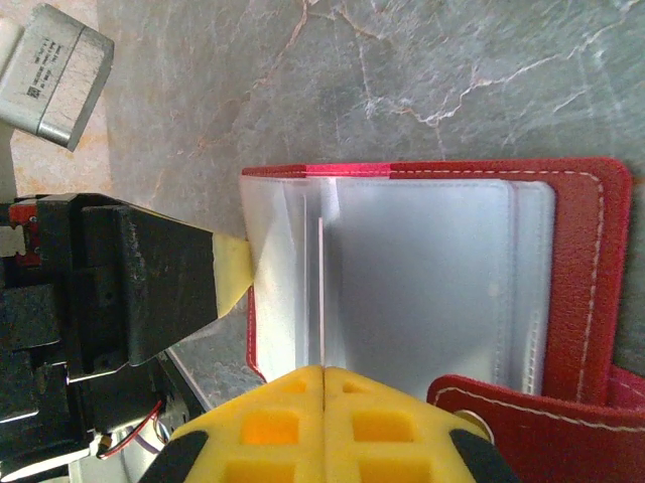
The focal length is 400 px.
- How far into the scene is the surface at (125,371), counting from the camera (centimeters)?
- 34.9 centimeters
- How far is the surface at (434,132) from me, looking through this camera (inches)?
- 4.2 inches
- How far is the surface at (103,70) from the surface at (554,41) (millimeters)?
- 142 millimeters
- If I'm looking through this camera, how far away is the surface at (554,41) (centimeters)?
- 8.1 centimeters
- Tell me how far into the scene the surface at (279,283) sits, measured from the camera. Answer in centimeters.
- 16.8 centimeters
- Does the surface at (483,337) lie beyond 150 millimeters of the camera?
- nope
